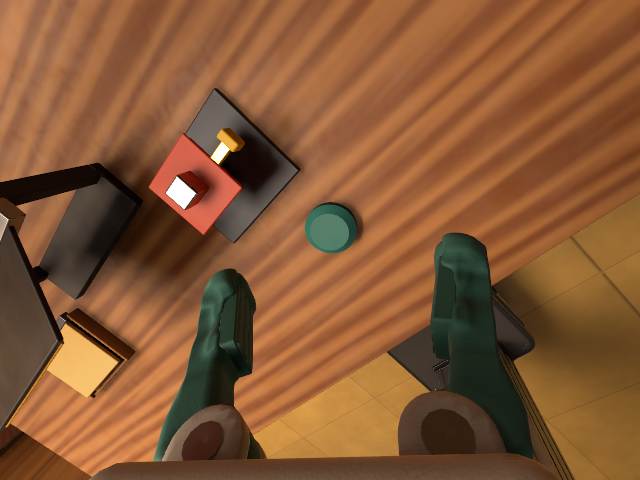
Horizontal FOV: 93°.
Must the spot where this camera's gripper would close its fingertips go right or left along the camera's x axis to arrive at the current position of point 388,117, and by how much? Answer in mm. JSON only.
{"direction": "right", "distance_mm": 60}

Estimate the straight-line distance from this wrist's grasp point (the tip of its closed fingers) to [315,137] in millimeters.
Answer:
232

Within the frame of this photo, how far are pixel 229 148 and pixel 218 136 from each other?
13mm

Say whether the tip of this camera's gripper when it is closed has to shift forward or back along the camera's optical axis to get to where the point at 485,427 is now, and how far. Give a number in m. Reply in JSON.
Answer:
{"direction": "back", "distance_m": 0.067}

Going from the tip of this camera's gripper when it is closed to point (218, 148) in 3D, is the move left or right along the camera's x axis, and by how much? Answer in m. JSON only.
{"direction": "left", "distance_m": 0.098}

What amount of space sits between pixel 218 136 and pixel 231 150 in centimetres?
1.6

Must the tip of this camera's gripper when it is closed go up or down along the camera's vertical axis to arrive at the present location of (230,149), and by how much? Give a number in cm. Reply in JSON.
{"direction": "up", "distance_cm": 9.3}

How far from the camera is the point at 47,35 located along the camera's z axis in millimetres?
326

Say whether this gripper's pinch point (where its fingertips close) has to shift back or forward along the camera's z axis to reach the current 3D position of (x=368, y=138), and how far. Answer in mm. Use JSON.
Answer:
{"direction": "forward", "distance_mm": 188}

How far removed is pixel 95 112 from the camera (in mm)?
352

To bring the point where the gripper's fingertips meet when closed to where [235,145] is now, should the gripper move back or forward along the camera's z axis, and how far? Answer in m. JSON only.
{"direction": "forward", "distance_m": 0.141}

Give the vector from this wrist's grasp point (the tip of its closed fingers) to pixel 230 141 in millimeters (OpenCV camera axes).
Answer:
(-85, -99, 140)

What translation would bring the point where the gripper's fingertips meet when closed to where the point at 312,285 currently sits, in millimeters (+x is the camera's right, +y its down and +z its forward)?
(-17, 46, 272)

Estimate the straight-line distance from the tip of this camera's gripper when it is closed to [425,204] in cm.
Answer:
23.7

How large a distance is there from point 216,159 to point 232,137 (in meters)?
0.028

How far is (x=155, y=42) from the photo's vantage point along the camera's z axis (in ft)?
1.017

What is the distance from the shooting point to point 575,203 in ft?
0.986

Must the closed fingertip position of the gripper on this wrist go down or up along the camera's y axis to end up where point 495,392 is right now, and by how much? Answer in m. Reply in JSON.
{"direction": "down", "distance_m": 0.017}

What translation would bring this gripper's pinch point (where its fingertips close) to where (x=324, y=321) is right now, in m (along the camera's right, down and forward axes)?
(-0.001, 0.098, 0.292)

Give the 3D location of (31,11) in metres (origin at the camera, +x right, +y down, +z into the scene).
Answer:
(-0.303, -0.240, 0.319)
